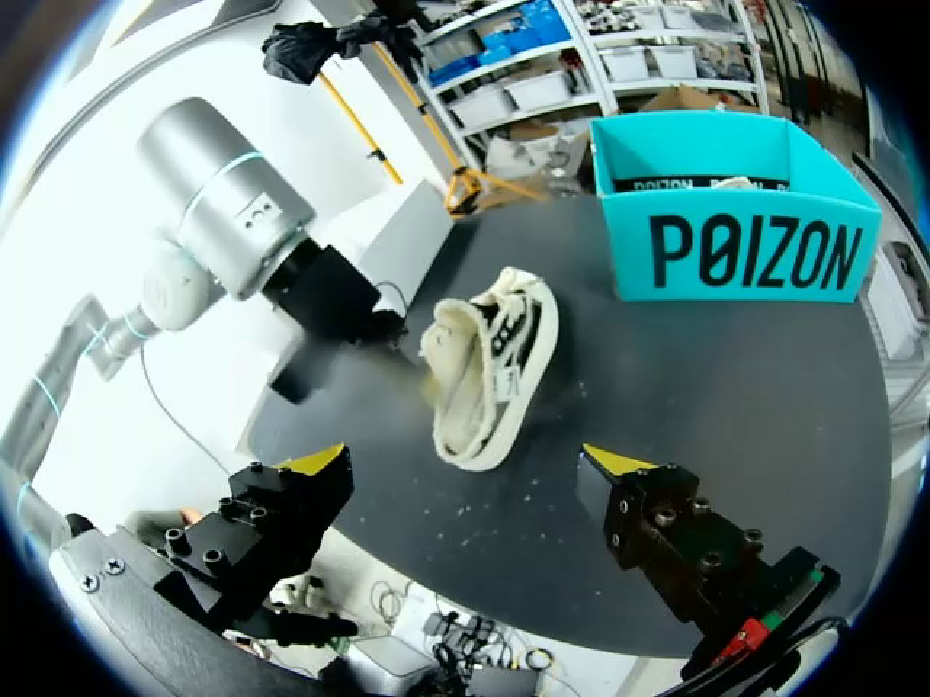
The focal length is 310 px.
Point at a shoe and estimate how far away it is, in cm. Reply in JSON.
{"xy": [488, 347], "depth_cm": 29.0}
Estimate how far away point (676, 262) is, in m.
0.27
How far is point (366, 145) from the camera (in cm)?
176.2
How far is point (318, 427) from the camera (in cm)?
49.7
